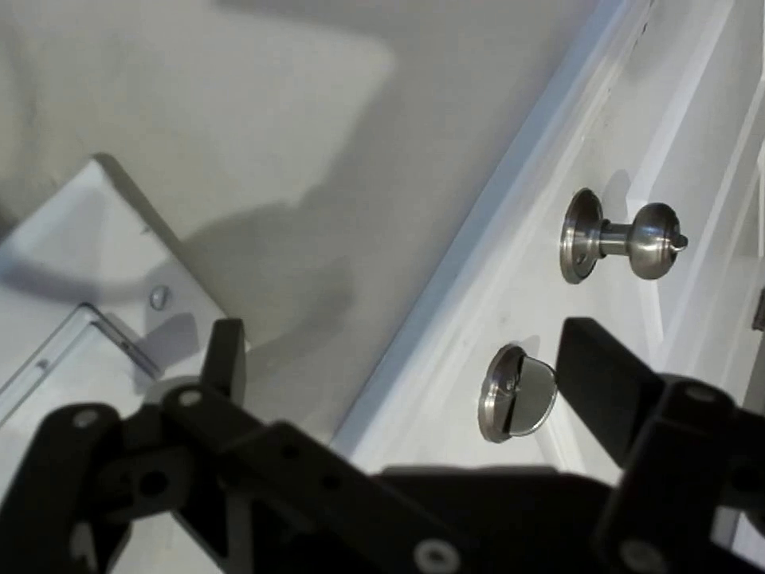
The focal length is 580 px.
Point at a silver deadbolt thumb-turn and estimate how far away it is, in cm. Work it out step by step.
Location: (531, 396)
Opposite edges: (498, 442), (532, 357)
Span in pixels = √((532 − 498)² + (442 − 357)²) = 92 px
Actual span ≈ 5.7 cm
Depth = focal length × actual span ÷ span in pixels = 580 × 5.7 ÷ 92 = 35.9 cm
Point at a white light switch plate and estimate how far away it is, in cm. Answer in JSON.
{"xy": [45, 351], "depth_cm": 14.2}
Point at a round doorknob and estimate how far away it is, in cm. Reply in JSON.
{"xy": [656, 238], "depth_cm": 37.9}
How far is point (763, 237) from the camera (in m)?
1.153
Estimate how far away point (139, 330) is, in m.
0.161
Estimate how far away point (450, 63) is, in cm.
26.3
